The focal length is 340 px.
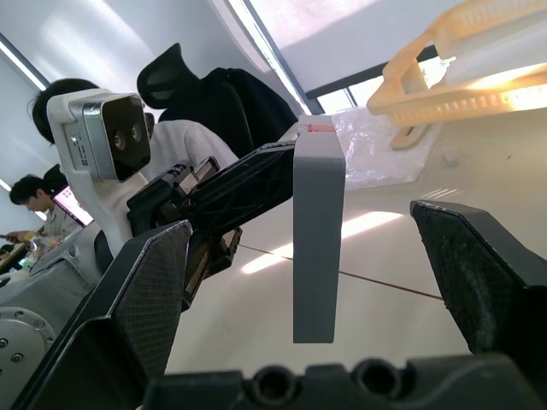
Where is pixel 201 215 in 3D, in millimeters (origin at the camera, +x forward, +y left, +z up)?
(167, 36, -7)

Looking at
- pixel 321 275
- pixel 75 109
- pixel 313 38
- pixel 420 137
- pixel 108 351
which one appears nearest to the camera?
pixel 108 351

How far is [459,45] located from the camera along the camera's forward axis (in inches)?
18.96

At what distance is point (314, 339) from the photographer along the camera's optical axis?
0.110 m

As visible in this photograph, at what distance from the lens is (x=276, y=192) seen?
0.156 metres

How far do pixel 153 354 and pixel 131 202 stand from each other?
0.109 m

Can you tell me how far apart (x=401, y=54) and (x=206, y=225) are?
18.55 inches

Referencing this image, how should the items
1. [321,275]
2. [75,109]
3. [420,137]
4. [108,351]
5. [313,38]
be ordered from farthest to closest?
[313,38] > [420,137] > [75,109] > [321,275] > [108,351]

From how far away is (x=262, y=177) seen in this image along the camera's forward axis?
0.497 ft

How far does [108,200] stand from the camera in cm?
16.2

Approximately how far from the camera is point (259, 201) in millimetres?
160

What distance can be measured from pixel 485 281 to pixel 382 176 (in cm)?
38.9

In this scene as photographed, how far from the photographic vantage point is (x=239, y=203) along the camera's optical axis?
0.529 ft

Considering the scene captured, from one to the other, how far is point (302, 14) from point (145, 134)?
2.894 ft

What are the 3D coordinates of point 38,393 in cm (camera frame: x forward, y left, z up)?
(5.2, 3.8, -3.1)

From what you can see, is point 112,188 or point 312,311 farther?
point 112,188

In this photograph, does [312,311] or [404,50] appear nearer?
[312,311]

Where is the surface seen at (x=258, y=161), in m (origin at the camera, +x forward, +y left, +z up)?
(0.153, 0.007, 0.019)

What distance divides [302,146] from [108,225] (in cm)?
10.9

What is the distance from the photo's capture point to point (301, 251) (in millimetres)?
102

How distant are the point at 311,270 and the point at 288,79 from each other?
1.035 metres

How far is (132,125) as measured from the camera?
0.165 metres
